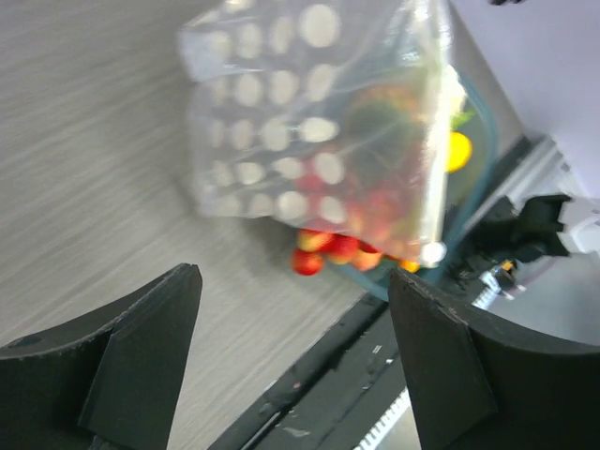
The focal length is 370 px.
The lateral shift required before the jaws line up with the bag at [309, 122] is 0.5 inches right.
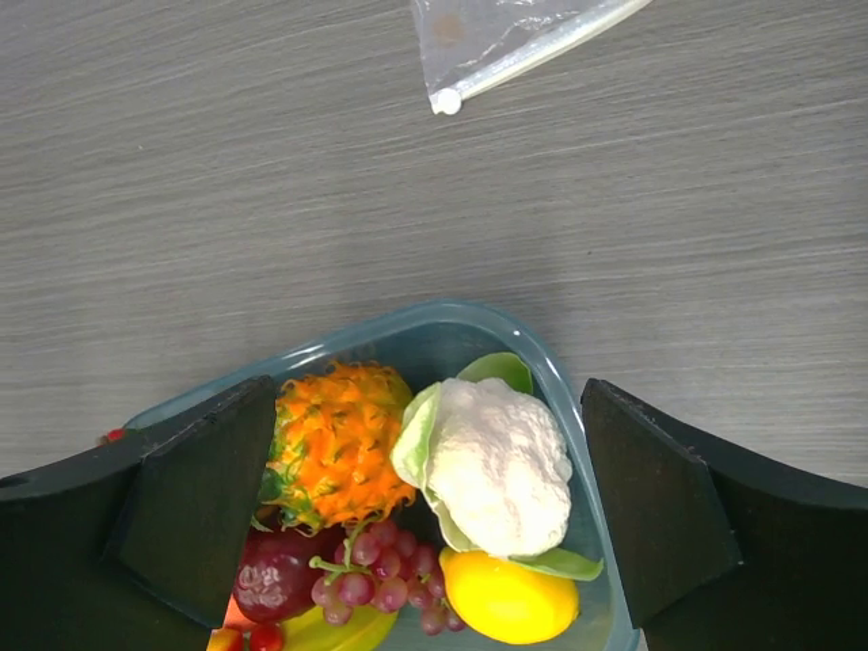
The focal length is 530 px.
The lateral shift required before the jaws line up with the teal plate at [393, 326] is 0.9 inches left.
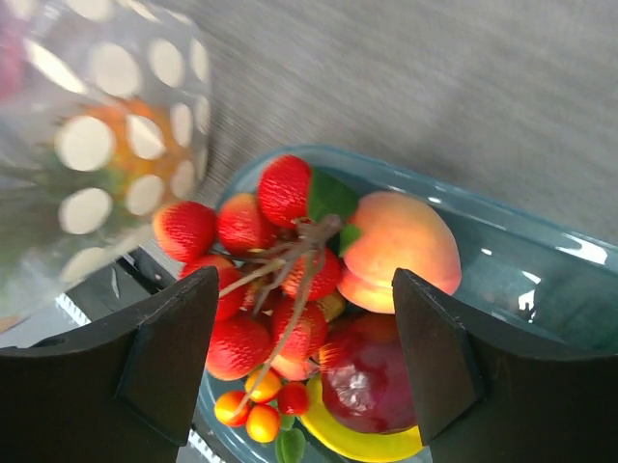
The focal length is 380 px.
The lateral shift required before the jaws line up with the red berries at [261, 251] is 1.0 inches left.
